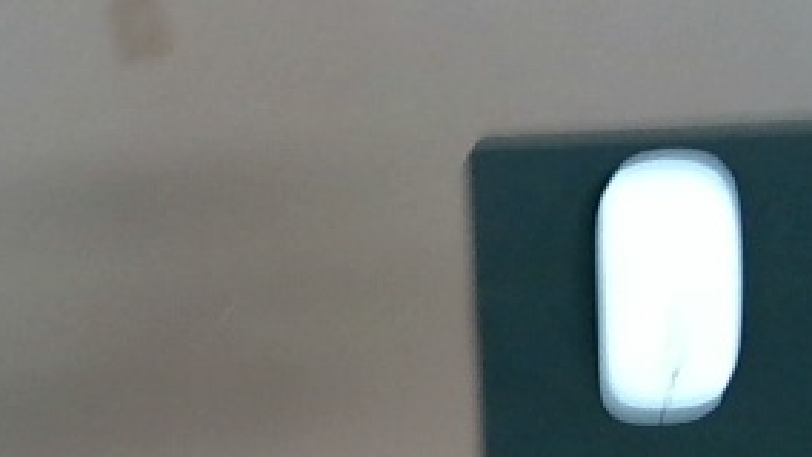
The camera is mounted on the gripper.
Along the viewing direction, how far away is the mouse at pixel column 670, row 212, in inches? No need to be exact.
19 in

what length is the mouse at pixel column 670, row 212
Use inches. No need to be exact.
5 in

The mouse at pixel column 670, row 212 less wide than 6.1 in? Yes or no?
Yes

